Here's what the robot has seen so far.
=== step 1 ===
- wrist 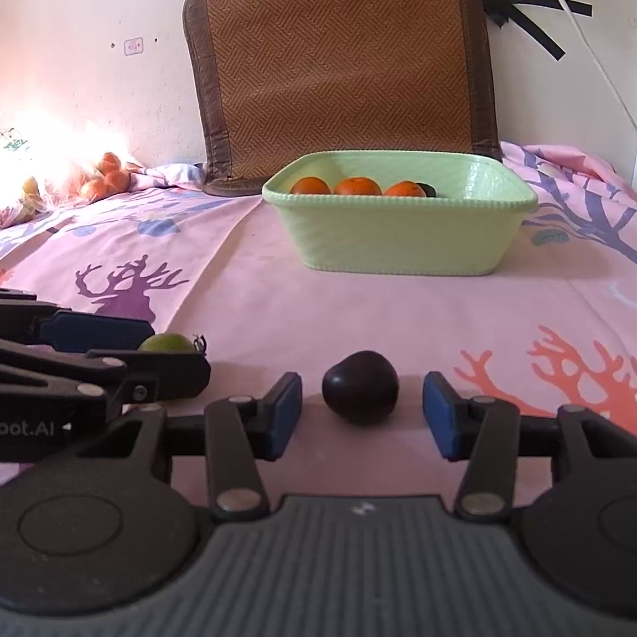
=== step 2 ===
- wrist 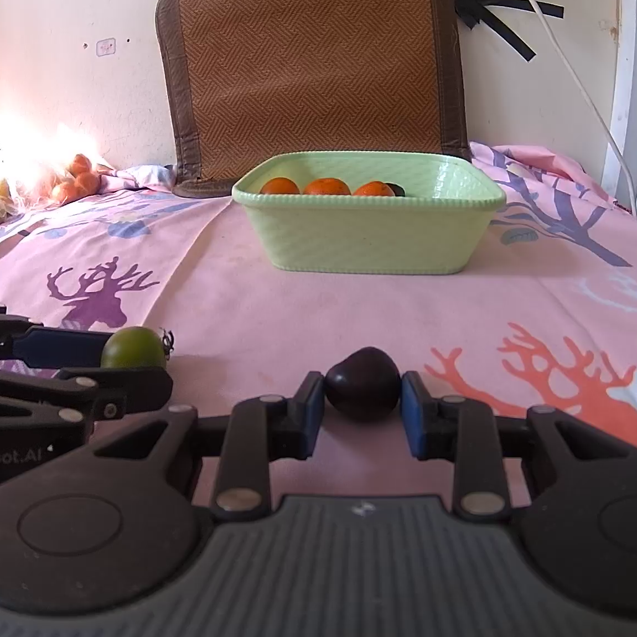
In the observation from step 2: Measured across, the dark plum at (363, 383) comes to 26 millimetres.
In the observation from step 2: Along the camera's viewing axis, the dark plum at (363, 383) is 135 millimetres out.
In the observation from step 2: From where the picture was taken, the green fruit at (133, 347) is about 153 millimetres away.
